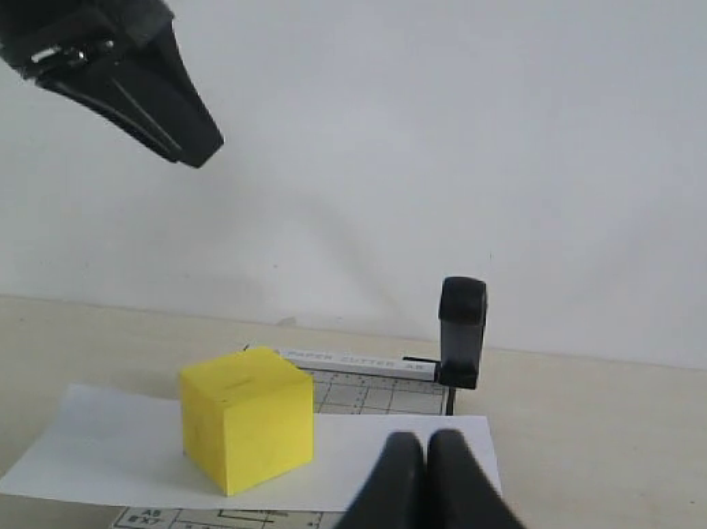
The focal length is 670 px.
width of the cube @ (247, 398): 8.9 centimetres
